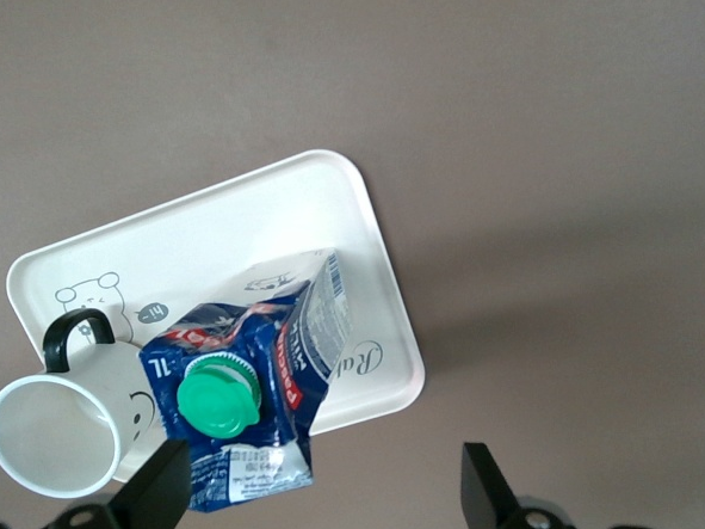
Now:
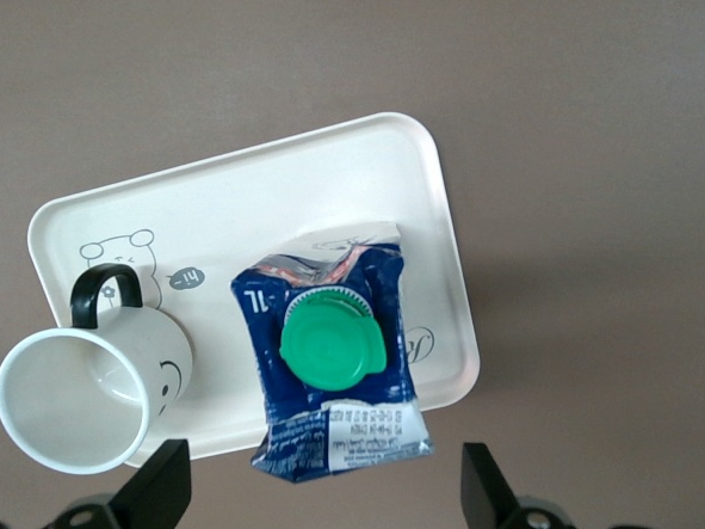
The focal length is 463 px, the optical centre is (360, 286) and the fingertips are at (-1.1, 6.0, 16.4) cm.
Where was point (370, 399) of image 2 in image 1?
[257, 442]
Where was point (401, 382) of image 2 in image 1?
[276, 429]
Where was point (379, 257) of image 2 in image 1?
[258, 323]
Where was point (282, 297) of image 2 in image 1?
[180, 363]
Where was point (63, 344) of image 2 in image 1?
[40, 387]
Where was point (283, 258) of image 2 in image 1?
[210, 308]
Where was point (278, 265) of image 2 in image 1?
[196, 321]
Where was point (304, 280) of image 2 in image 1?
[213, 336]
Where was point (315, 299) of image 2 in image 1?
[202, 365]
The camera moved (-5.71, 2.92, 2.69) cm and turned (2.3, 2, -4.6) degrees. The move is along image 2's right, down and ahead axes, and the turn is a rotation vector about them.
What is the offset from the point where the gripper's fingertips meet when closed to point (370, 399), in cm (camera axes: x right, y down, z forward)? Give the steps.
In image 1: (257, 442)
Lens distortion: small
Without the rotation = (257, 442) rotated by (-2.3, -2, 4.6) degrees = (225, 455)
Disparity in x = 225 − 370 = -145 px
Pixels from centre = 225 − 360 = -135 px
Depth = (focal length × move right − pixels from centre × move ahead) ÷ disparity = (463 × (-5.71) − (-135) × 2.69) ÷ (-145) = (-2643.73 − (-363.15)) ÷ (-145) = -2280.58 ÷ (-145) = 15.7 cm
Right of the camera = (x − centre x) × depth ÷ focal length = (370 − 360) × 15.7 ÷ 463 = 0.3 cm
Down from the camera = (y − centre y) × depth ÷ focal length = (399 − 286) × 15.7 ÷ 463 = 3.8 cm
From the fingertips = (right, down, depth) − fingertips = (0.3, 3.8, 15.7) − (-1.1, 6.0, 16.4) = (1.4, -2.2, -0.7) cm
Is that point where the fingertips would close? no
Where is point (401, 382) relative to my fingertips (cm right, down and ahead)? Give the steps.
In image 1: (276, 429)
Lens distortion: small
Without the rotation = (276, 429) rotated by (-2.3, -2, 4.6) degrees = (246, 443)
Disparity in x = 246 − 401 = -155 px
Pixels from centre = 246 − 360 = -114 px
Depth = (focal length × move right − pixels from centre × move ahead) ÷ disparity = (463 × (-5.71) − (-114) × 2.69) ÷ (-155) = (-2643.73 − (-306.66)) ÷ (-155) = -2337.07 ÷ (-155) = 15.1 cm
Right of the camera = (x − centre x) × depth ÷ focal length = (401 − 360) × 15.1 ÷ 463 = 1.3 cm
Down from the camera = (y − centre y) × depth ÷ focal length = (382 − 286) × 15.1 ÷ 463 = 3.1 cm
From the fingertips = (right, down, depth) − fingertips = (1.3, 3.1, 15.1) − (-1.1, 6.0, 16.4) = (2.4, -2.9, -1.3) cm
Is that point where the fingertips would close? no
